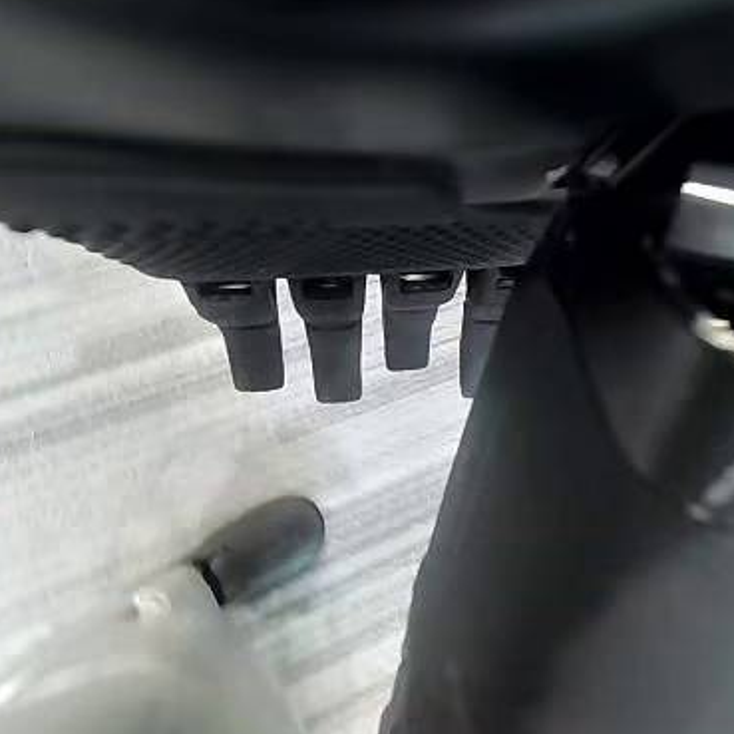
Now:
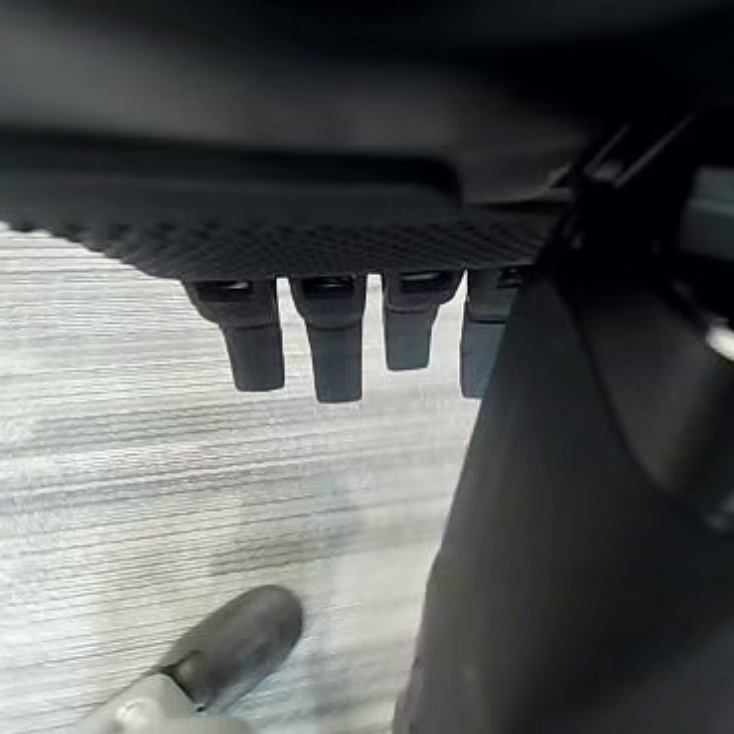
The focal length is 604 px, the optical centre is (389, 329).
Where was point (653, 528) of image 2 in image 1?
on the gripper
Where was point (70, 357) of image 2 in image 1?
[88, 274]
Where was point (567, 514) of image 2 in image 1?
on the gripper
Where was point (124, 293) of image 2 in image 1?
hidden
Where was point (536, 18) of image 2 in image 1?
on the gripper
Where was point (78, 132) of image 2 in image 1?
on the gripper
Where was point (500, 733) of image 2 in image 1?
on the gripper
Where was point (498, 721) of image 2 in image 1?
on the gripper
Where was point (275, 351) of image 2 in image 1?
on the gripper
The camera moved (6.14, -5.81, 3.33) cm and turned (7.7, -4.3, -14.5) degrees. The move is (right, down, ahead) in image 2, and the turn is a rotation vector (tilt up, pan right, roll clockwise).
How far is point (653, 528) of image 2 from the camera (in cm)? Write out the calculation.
In image 1: it moves with the camera, so can't triangulate
Depth by eye ~ 5.5 cm
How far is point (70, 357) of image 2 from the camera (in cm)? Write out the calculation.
In image 1: (88, 274)
Lens distortion: small
With the camera's turn undone = (88, 274) rotated by (-7.7, 4.3, 14.5) degrees = (157, 290)
Shift in x = 157 - 70 = 87 px
Pixels from centre = 157 - 389 = -232 px
Depth = (focal length * move right - pixels from centre * move ahead) / shift = (604 * 6.14 - (-232) * 3.33) / 87 = (3708.56 - (-772.56)) / 87 = 4481.12 / 87 = 51.5 cm
